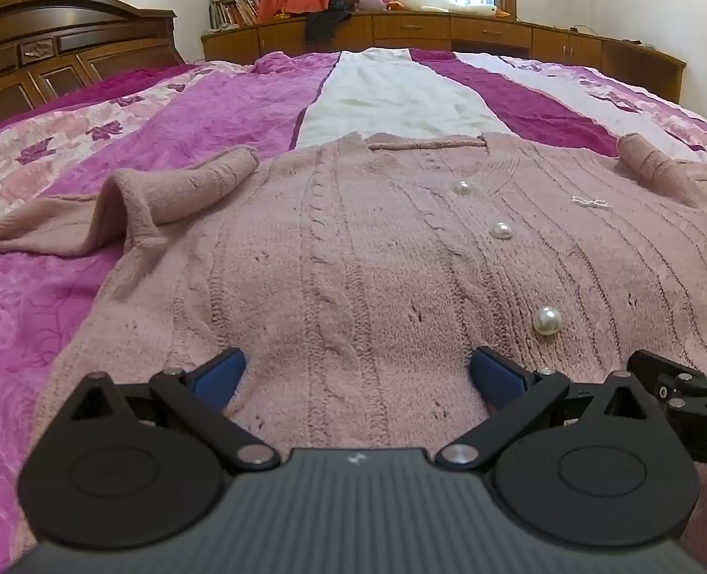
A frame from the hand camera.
Point (499,34) has a depth from the camera of 176.7 cm.
In this image, the depth of point (463,452) is roughly 6.2 cm.
The actual distance between point (463,452) and point (182,207) is close to 21.6 cm.
Of the two, point (122,284) and point (182,207), the farther is point (182,207).
The camera's distance to point (92,186) is greater than its distance to point (235,167) by 8.4 cm.
In camera coordinates, point (521,424) has a depth of 6.8 cm.
From point (499,34) to point (92,186) it is 252.1 cm.
